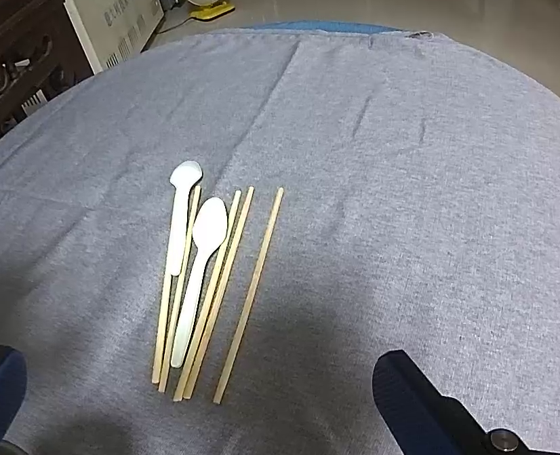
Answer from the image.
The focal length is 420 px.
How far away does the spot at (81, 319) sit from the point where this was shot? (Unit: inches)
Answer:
About 11.6 inches
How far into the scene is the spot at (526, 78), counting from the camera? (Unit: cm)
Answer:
About 45.7 centimeters
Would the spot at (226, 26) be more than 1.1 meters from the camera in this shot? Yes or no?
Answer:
Yes
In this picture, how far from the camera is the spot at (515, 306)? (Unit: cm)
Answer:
About 26.8 centimeters
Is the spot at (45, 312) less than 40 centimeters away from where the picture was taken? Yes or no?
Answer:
Yes
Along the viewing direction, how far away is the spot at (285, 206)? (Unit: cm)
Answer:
About 35.3 centimeters
